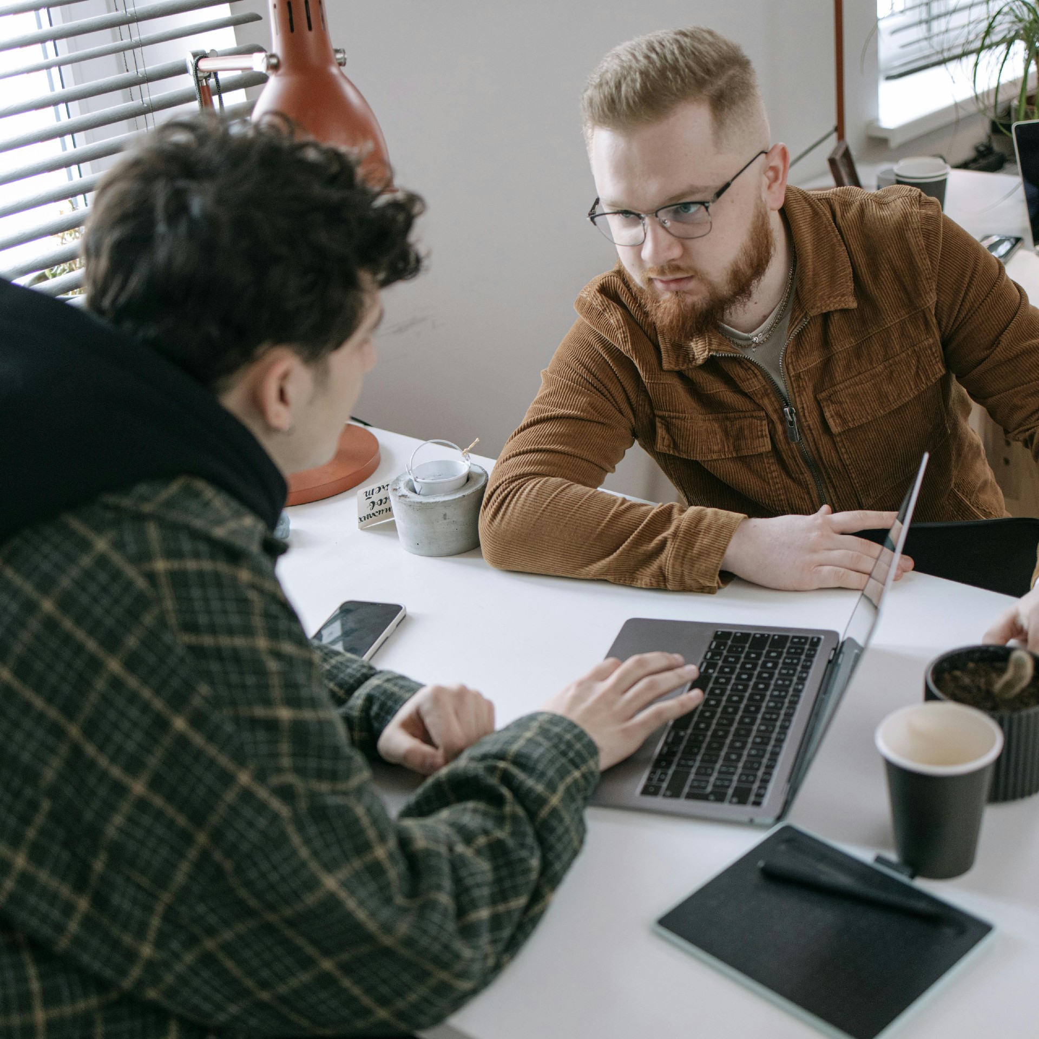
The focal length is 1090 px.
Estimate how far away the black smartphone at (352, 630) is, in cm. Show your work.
Edges: (311, 638), (405, 610)
True span across the line of sight: about 10.9 cm
Span in pixels = sqrt((405 - 311)^2 + (638 - 610)^2) = 98 px
Distance from the camera = focal length * true span / span in pixels = 1090 * 10.9 / 98 = 121.2 cm
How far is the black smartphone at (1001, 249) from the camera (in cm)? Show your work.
Edges: (982, 237), (1009, 259)
True span across the line of sight: about 6.7 cm
Span in pixels = sqrt((1009 - 982)^2 + (259 - 237)^2) = 35 px
Distance from the camera = focal length * true span / span in pixels = 1090 * 6.7 / 35 = 208.7 cm
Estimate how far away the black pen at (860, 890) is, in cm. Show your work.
Edges: (759, 862), (940, 909)
True span across the line of sight: about 13.4 cm
Span in pixels = sqrt((940 - 759)^2 + (909 - 862)^2) = 187 px
Distance from the camera = focal length * true span / span in pixels = 1090 * 13.4 / 187 = 78.1 cm
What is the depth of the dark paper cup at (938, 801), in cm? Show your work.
Edges: (938, 701), (938, 878)
True span across the line of sight: about 12.7 cm
Span in pixels = 878 - 701 = 177 px
Distance from the camera = focal length * true span / span in pixels = 1090 * 12.7 / 177 = 78.2 cm
